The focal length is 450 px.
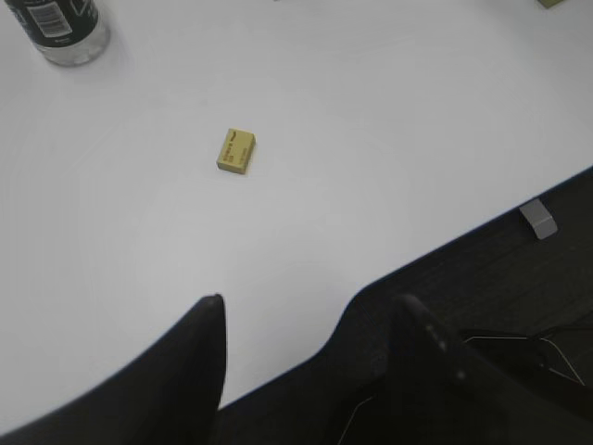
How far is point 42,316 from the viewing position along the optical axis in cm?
30.9

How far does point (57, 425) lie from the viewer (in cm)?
6.4

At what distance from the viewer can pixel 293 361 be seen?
30.3 centimetres

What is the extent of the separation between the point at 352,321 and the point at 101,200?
0.732 meters

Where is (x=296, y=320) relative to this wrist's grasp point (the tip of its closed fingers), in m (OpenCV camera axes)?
(-0.003, 0.047, 0.193)

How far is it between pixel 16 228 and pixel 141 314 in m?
0.115

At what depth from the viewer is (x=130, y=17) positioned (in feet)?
1.363

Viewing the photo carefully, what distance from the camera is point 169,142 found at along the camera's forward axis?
36.5 cm

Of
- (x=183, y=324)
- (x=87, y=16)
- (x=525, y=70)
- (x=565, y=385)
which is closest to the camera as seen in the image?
(x=183, y=324)

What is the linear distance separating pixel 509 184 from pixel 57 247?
34.1cm

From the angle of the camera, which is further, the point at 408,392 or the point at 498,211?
the point at 498,211

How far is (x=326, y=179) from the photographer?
357 millimetres

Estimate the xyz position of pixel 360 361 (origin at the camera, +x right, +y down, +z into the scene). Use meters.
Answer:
(0.133, 0.323, 0.947)

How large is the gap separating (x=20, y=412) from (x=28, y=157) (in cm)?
18.4

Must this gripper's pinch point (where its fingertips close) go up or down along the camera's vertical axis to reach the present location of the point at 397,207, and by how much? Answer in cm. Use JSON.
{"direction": "up", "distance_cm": 3.0}

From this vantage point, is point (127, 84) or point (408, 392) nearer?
point (408, 392)

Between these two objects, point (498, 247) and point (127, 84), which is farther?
point (498, 247)

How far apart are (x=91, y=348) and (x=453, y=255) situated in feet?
2.885

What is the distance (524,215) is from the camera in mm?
1044

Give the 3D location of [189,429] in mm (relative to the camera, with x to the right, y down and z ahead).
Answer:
(-21, 43, 89)

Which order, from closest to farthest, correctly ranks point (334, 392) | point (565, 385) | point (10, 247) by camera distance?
point (10, 247), point (565, 385), point (334, 392)

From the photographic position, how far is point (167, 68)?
15.51 inches

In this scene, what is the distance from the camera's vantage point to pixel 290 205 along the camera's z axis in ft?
1.138

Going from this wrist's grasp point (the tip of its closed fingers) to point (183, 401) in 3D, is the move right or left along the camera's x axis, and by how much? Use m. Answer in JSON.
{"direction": "left", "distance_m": 0.023}

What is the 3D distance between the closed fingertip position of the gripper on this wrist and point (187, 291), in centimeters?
21.5

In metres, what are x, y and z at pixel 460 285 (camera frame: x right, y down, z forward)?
(0.361, 0.176, 1.006)

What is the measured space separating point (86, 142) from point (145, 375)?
0.325 metres
